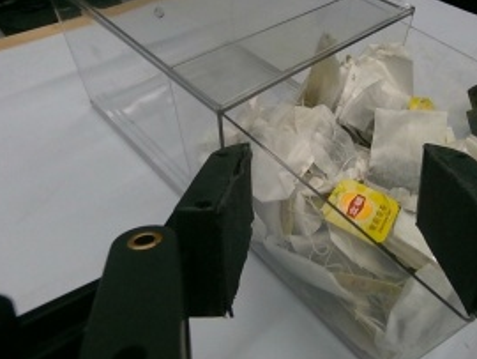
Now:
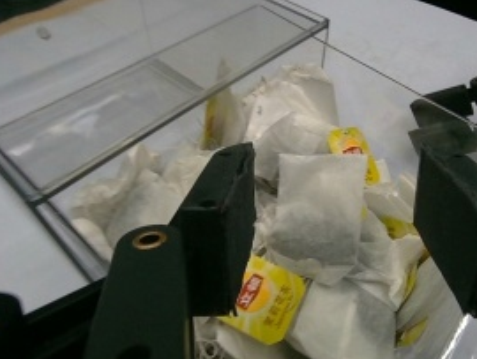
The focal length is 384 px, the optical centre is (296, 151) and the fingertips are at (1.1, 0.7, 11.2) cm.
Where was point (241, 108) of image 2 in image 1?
[338, 74]
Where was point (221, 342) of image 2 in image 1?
[334, 240]
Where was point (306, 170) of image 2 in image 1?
[396, 122]
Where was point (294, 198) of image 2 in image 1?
[386, 143]
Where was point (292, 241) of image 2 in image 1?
[386, 174]
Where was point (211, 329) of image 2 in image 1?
[322, 235]
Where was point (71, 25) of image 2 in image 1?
[181, 7]
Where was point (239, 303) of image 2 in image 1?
[348, 213]
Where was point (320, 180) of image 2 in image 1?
[408, 130]
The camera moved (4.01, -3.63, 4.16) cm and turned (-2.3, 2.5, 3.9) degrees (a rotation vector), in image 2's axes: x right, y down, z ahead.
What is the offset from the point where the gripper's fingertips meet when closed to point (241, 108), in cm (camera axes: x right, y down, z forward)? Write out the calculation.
Match in image 1: (338, 74)
Lens distortion: small
Corrected for the turn = (338, 74) rotated by (2.3, -2.5, -3.9) degrees = (316, 56)
Disparity in x = 316 − 241 = 75 px
Pixels from centre = 316 − 296 = 20 px
Depth = (focal length × move right − pixels from centre × move ahead) / disparity = (384 × 4.01 − 20 × 4.16) / 75 = (1539.84 − 83.2) / 75 = 1456.64 / 75 = 19.4 cm
Right of the camera = (x − centre x) × depth / focal length = (241 − 296) × 19.4 / 384 = -2.8 cm
Down from the camera = (y − centre y) × depth / focal length = (108 − 151) × 19.4 / 384 = -2.2 cm
Offset = (right, down, depth) − fingertips = (-2.8, -2.2, 19.4) − (1.1, 0.7, 11.2) = (-3.9, -2.9, 8.2) cm
Between the fingers? no
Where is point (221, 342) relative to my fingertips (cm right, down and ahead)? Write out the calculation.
Match in image 1: (334, 240)
Lens distortion: small
Corrected for the turn = (334, 240) rotated by (2.3, -2.5, -3.9) degrees = (322, 221)
Disparity in y = 221 − 342 = -121 px
Pixels from centre = 221 − 151 = 70 px
Depth = (focal length × move down − pixels from centre × move ahead) / disparity = (384 × (-3.63) − 70 × 4.16) / (-121) = (-1393.92 − 291.2) / (-121) = -1685.12 / (-121) = 13.9 cm
Right of the camera = (x − centre x) × depth / focal length = (221 − 296) × 13.9 / 384 = -2.7 cm
Down from the camera = (y − centre y) × depth / focal length = (342 − 151) × 13.9 / 384 = 6.9 cm
Offset = (right, down, depth) − fingertips = (-2.7, 6.9, 13.9) − (1.1, 0.7, 11.2) = (-3.8, 6.2, 2.7) cm
Between the fingers? no
